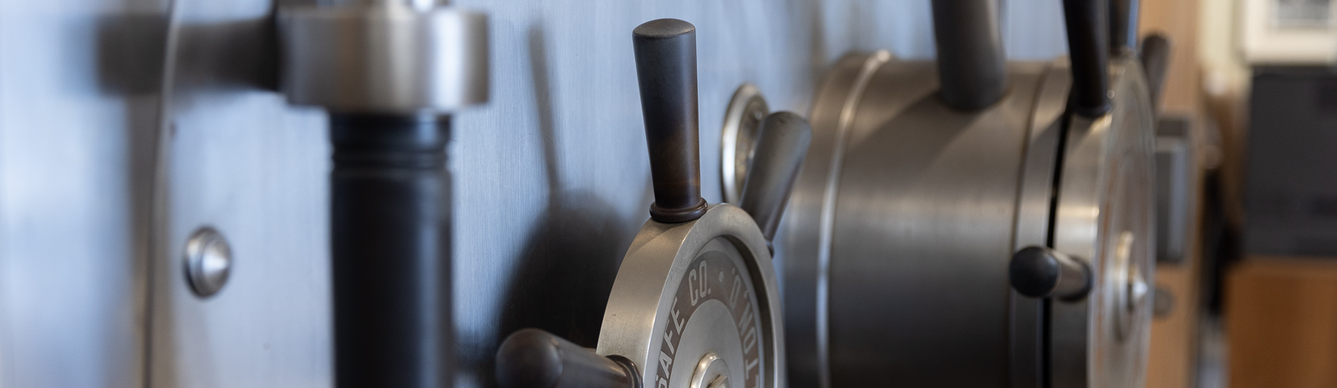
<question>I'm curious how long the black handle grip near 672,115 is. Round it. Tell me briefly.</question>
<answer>About 10 cm, I think.</answer>
